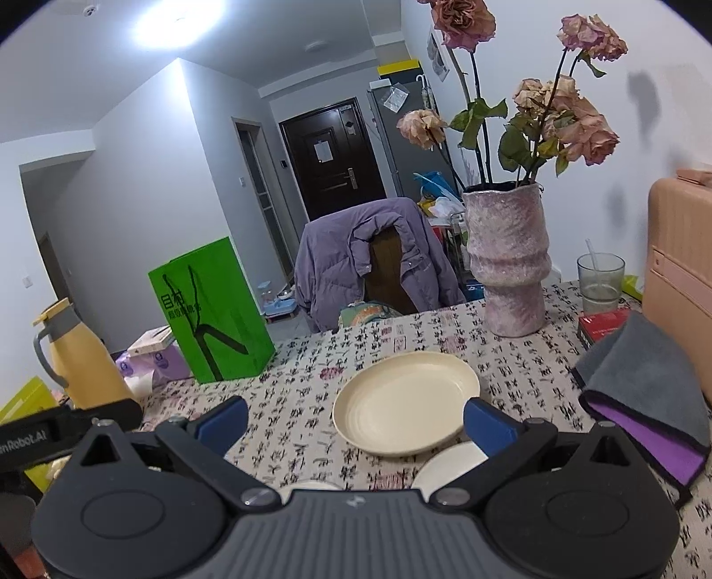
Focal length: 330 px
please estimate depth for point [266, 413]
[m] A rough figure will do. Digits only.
0.54

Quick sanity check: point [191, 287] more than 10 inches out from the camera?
yes

